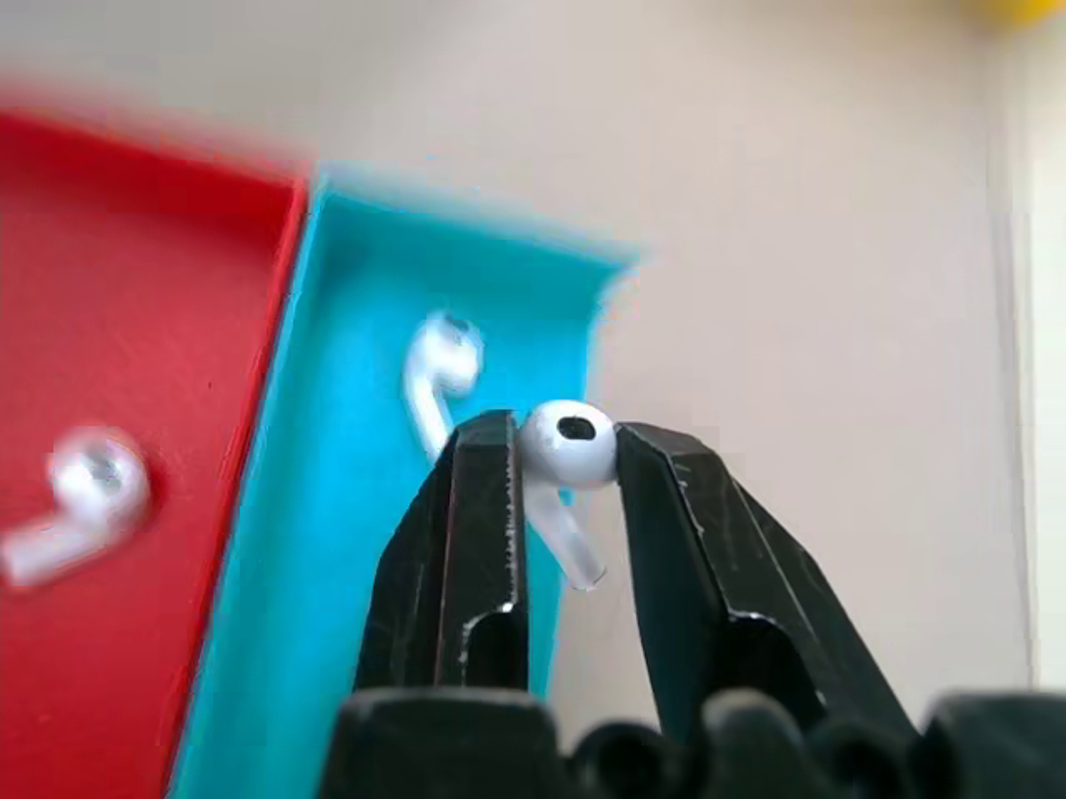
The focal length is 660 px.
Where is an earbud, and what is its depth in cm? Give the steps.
Pixel: (97, 475)
Edge pixels: (38, 583), (125, 438)
Apparent size = sqrt((125 - 38)**2 + (583 - 438)**2) = 169 px
True size ~ 3.2 cm
Depth = focal length * true size / apparent size = 660 * 3.2 / 169 = 12.5 cm
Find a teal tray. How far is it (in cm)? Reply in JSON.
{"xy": [335, 470], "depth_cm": 14.6}
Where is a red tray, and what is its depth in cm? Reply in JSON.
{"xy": [145, 253], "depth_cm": 14.5}
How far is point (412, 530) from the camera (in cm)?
7.0
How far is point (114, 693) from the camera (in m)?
0.126
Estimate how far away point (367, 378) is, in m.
0.152
